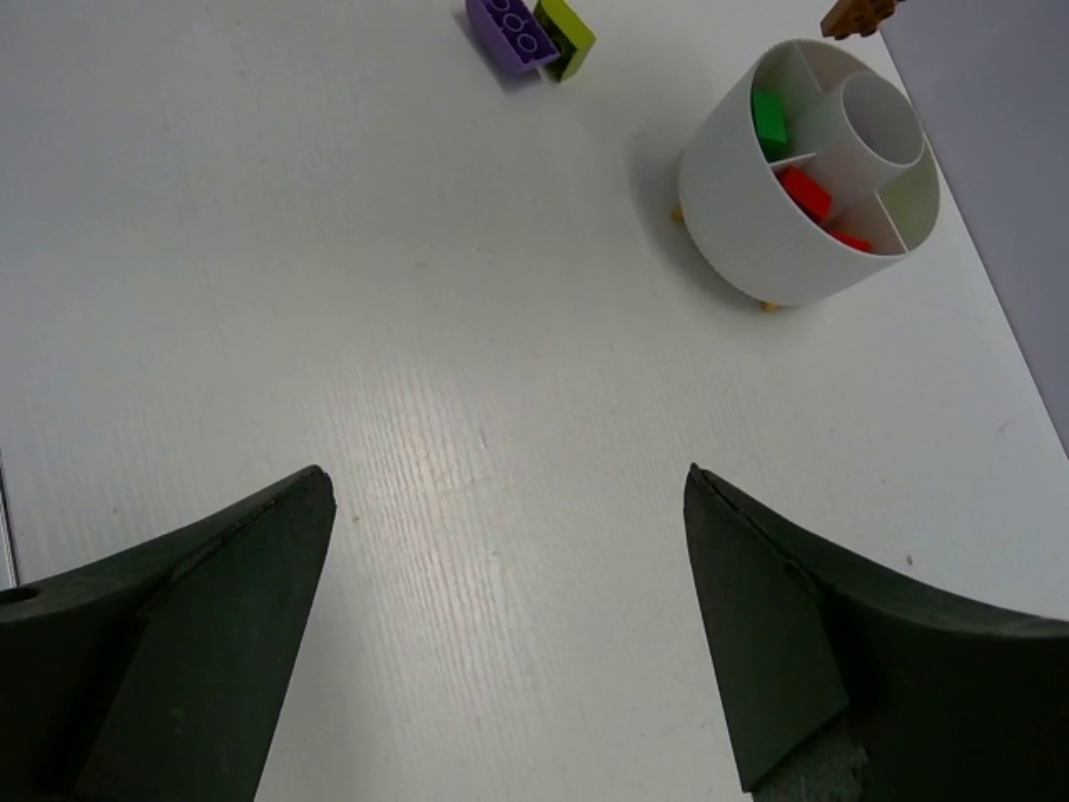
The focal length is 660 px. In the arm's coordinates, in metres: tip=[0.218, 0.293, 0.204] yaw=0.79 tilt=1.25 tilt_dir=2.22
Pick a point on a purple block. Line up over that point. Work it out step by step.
Purple block: at (518, 42)
Spot straight below the gripper: (373, 565)
Gap right in the image ≈ 0.056 m
Gap up in the image ≈ 0.317 m
Image right, in the arm's axes = (cos(yaw), sin(yaw)) = (cos(0.79), sin(0.79)) = (0.704, 0.710)
Image up, in the arm's axes = (-sin(yaw), cos(yaw)) = (-0.710, 0.704)
Move = gap right * image right + gap up * image up = 0.056 * (0.704, 0.710) + 0.317 * (-0.710, 0.704) = (-0.186, 0.263) m
New position = tip + move = (0.218, 0.293) + (-0.186, 0.263) = (0.032, 0.556) m
Length of the move = sqrt((-0.186)^2 + 0.263^2) = 0.322 m
Lined up before moving (within 0.02 m)? 0.322 >= 0.02, so no
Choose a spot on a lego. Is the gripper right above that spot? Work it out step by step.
Lego: at (770, 121)
Spot straight below the gripper: (373, 565)
Gap right in the image ≈ 0.184 m
Gap up in the image ≈ 0.245 m
Image right, in the arm's axes = (cos(yaw), sin(yaw)) = (cos(0.79), sin(0.79)) = (0.704, 0.710)
Image up, in the arm's axes = (-sin(yaw), cos(yaw)) = (-0.710, 0.704)
Move = gap right * image right + gap up * image up = 0.184 * (0.704, 0.710) + 0.245 * (-0.710, 0.704) = (-0.044, 0.303) m
New position = tip + move = (0.218, 0.293) + (-0.044, 0.303) = (0.174, 0.596) m
Length of the move = sqrt((-0.044)^2 + 0.303^2) = 0.306 m
Lined up (within 0.02 m)? 0.306 >= 0.02, so no
